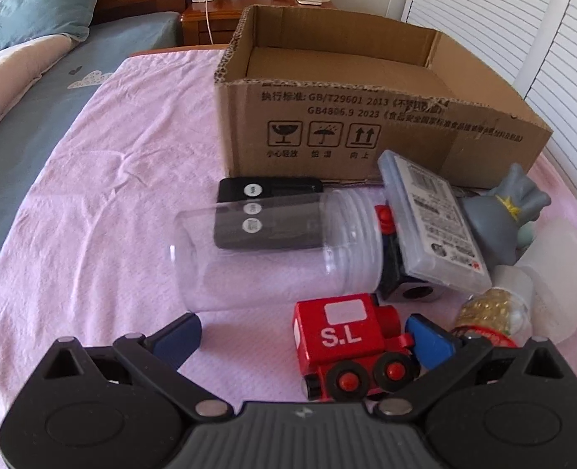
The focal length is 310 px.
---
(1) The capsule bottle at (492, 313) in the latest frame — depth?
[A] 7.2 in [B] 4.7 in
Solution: B
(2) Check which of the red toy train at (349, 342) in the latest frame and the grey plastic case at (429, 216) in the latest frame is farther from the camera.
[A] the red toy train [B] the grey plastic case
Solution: B
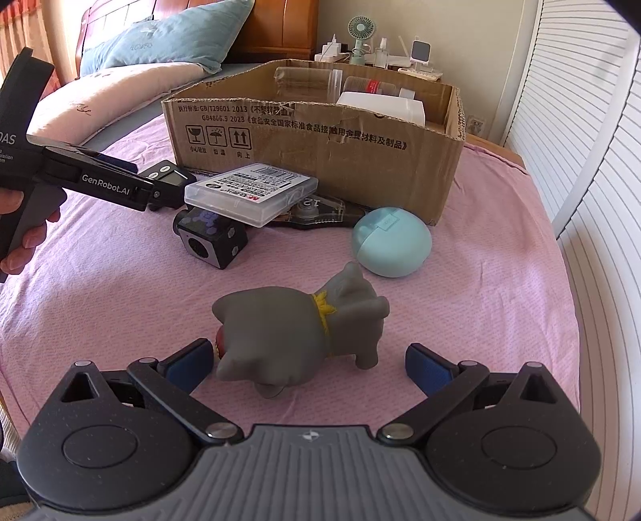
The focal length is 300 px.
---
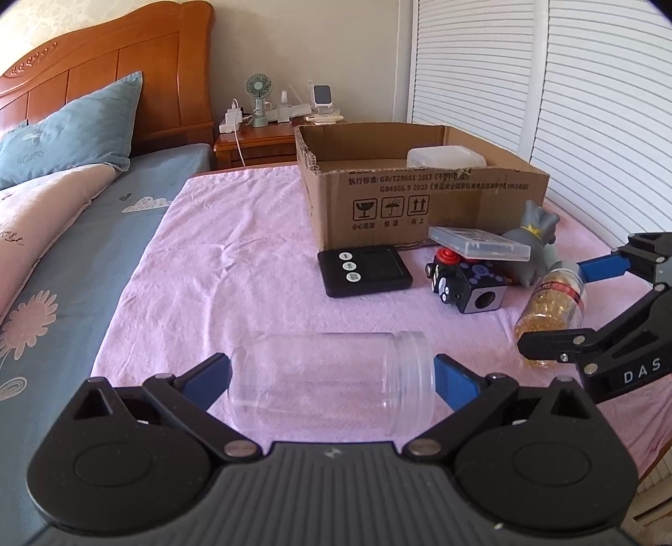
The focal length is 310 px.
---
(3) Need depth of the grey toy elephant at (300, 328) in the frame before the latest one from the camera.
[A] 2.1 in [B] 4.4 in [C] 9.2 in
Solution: B
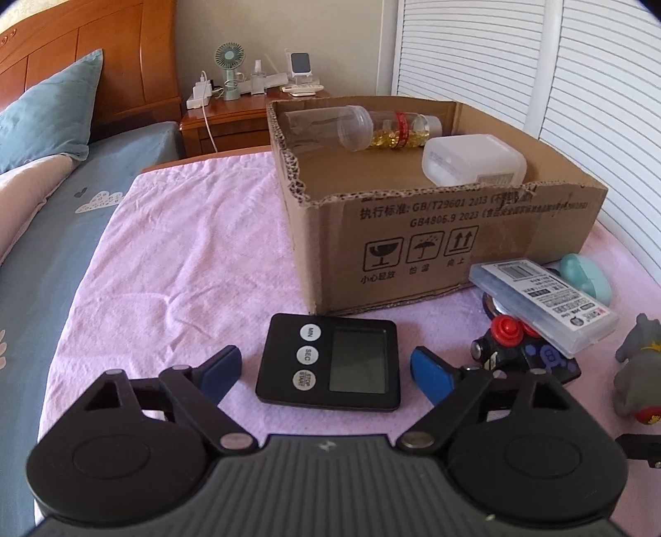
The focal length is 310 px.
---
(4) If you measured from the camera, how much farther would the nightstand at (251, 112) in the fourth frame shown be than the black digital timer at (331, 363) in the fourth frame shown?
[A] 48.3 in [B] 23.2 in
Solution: B
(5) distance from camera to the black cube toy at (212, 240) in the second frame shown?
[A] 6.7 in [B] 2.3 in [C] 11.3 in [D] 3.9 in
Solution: A
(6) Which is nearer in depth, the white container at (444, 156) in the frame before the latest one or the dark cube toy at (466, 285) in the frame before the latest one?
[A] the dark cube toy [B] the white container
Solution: A
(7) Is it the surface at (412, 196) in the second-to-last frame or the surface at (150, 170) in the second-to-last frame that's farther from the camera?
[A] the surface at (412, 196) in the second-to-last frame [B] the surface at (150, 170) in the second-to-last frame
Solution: B
